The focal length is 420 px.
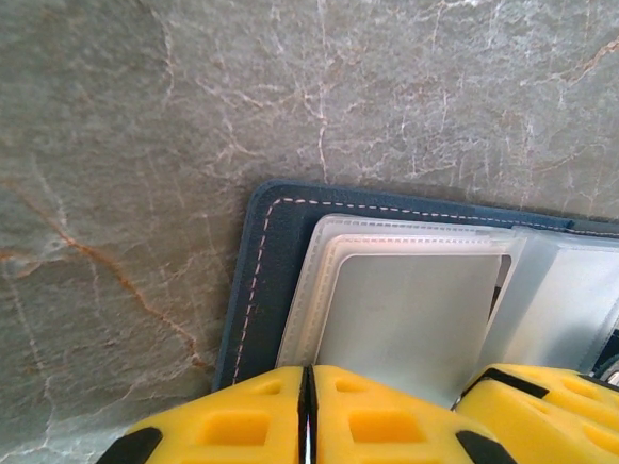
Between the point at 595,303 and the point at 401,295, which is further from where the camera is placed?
the point at 595,303

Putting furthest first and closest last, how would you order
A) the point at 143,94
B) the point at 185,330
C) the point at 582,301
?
the point at 582,301
the point at 185,330
the point at 143,94

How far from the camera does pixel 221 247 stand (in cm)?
8.0

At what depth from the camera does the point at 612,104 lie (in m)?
0.12

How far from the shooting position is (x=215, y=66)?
6.6 centimetres

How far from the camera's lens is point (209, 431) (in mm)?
68

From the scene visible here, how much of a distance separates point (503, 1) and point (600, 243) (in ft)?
0.27

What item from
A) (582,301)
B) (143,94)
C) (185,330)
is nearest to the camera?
(143,94)

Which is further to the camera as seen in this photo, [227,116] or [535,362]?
[535,362]

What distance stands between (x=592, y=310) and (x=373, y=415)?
0.11 m

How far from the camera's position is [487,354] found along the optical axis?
0.402 ft

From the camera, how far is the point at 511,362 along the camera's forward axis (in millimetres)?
130

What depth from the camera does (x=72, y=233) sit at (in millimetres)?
66

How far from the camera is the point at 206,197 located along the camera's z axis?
7.4cm

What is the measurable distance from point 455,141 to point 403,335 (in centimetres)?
4.8

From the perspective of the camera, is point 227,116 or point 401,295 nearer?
point 227,116

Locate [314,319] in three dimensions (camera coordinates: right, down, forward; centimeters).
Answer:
(0.1, 1.8, 8.8)

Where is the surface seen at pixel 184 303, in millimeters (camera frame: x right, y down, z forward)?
(-24, 14, 81)

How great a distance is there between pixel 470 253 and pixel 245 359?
0.192 ft

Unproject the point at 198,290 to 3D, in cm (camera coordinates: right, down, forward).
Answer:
(-2.2, 1.1, 8.1)

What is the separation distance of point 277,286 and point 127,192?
0.108ft

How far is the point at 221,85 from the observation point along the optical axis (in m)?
0.07

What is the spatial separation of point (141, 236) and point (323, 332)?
43 mm
